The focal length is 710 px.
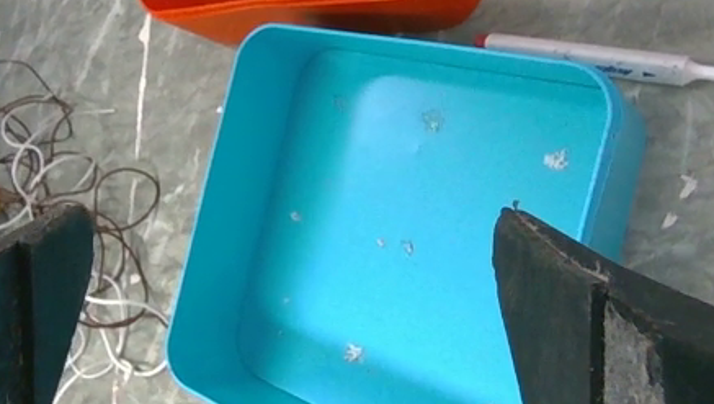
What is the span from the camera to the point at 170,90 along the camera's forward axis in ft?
1.465

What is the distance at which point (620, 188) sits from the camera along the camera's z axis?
0.283 meters

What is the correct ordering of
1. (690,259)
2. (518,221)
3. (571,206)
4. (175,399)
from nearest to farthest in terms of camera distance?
(518,221)
(690,259)
(571,206)
(175,399)

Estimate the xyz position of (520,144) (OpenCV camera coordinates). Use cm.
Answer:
(7.4, -2.7, 32.8)

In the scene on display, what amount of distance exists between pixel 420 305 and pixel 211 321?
113 millimetres

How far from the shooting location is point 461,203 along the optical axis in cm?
34.1

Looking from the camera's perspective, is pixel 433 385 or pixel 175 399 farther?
pixel 175 399

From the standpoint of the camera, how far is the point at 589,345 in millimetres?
101

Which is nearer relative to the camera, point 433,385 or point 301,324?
point 433,385

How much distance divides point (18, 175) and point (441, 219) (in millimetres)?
345

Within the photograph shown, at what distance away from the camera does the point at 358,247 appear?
0.368m

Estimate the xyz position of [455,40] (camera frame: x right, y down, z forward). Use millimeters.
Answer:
(48, -81, 351)

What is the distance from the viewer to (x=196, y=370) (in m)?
0.362

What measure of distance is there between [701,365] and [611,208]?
21.4 centimetres

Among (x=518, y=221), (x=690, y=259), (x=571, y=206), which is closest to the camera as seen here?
(x=518, y=221)

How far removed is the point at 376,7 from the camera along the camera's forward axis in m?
0.323

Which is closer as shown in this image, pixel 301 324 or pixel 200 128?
pixel 301 324

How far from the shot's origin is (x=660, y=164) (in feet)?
0.986

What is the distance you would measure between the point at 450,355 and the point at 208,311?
12.6cm

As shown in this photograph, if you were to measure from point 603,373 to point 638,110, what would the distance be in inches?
9.28

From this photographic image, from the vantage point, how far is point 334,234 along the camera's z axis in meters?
0.375

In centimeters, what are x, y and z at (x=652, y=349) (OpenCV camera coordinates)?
(3.3, 1.6, 8.2)

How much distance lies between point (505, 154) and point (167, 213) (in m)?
0.218
